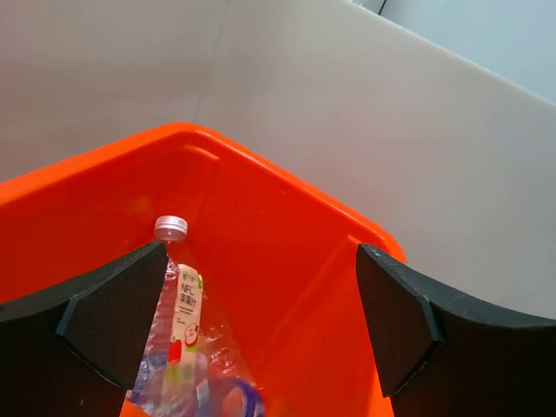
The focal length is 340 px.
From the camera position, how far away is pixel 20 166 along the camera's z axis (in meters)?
0.44

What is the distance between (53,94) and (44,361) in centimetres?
45.1

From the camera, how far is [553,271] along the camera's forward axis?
45.8 centimetres

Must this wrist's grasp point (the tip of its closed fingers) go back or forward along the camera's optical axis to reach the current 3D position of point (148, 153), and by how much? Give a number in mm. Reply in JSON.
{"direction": "forward", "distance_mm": 196}

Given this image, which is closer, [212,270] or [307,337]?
[307,337]

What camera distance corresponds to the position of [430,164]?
0.49 meters

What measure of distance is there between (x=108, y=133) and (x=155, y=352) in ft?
1.14

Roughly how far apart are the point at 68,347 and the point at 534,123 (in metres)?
0.51

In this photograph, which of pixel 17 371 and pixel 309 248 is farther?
pixel 309 248

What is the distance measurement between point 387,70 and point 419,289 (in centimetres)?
45.8

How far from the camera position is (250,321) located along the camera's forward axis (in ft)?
1.52

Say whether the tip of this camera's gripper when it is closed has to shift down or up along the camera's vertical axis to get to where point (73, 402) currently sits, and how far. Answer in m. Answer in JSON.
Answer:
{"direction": "down", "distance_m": 0.031}

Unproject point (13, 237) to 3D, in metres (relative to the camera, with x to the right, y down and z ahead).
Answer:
(-0.180, 0.018, 0.235)

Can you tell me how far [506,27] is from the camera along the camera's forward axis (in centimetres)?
80.2

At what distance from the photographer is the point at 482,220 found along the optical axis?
481 millimetres

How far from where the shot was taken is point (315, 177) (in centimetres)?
59.1

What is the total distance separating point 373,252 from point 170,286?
289 mm

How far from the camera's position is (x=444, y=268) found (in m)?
0.54

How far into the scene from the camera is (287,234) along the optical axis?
15.97 inches

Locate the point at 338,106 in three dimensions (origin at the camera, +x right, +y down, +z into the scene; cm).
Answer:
(10.4, -16.3, 52.7)

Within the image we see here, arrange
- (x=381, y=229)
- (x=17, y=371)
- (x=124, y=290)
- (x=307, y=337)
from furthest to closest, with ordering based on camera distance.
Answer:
1. (x=307, y=337)
2. (x=381, y=229)
3. (x=124, y=290)
4. (x=17, y=371)

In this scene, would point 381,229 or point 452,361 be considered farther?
point 381,229

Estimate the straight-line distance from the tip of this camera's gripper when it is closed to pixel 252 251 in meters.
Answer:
0.28

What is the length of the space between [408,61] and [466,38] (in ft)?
1.83

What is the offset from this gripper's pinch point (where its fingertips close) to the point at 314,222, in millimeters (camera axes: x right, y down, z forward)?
(54, -4, 239)

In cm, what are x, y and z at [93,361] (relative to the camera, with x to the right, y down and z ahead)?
(-4.8, 4.0, 9.1)

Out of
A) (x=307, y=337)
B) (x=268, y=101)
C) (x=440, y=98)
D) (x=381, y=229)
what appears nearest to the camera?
(x=381, y=229)
